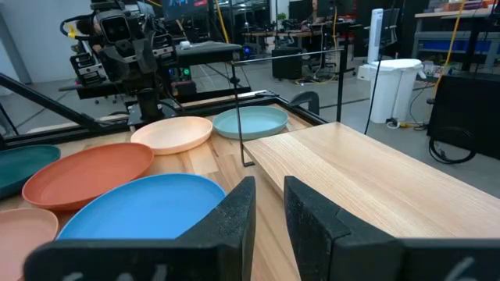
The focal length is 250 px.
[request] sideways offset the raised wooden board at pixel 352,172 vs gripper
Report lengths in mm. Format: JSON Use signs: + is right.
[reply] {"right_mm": 132}
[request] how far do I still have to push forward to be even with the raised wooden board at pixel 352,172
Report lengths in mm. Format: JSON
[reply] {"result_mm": 218}
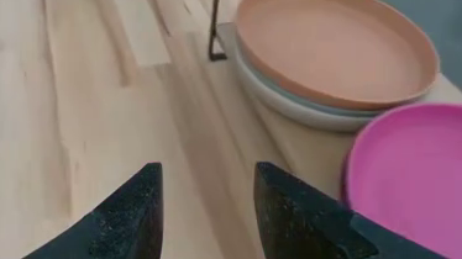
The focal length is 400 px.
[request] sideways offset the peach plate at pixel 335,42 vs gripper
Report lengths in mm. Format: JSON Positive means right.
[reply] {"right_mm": 152}
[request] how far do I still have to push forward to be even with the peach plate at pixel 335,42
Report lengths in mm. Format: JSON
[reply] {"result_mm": 314}
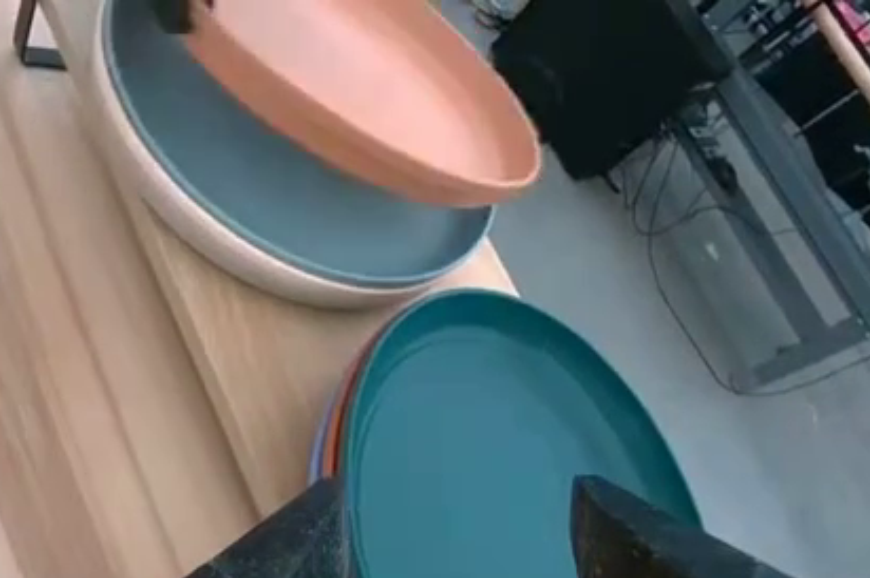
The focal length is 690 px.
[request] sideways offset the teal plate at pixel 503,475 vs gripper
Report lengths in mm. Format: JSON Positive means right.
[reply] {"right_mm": 30}
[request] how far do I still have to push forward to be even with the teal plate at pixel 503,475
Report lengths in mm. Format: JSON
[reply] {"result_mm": 155}
